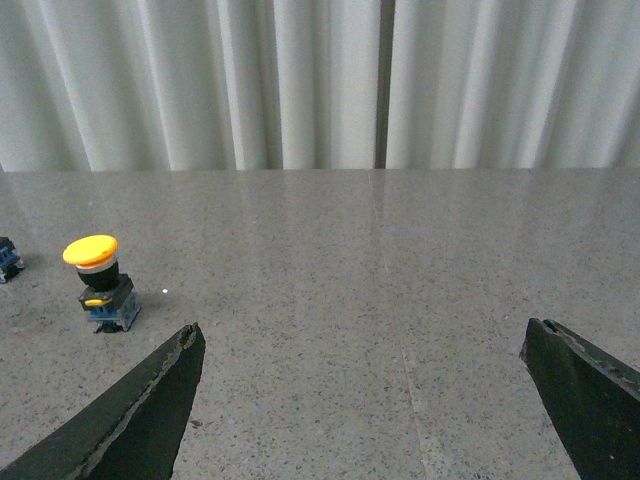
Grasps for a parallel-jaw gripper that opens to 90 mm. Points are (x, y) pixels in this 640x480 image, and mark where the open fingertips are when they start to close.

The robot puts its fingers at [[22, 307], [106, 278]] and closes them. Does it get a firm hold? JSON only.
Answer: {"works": false, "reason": "finger_hits_object"}

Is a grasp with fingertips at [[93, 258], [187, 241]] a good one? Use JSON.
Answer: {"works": false, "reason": "misses"}

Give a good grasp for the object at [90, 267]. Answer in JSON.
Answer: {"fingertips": [[58, 287], [138, 263]]}

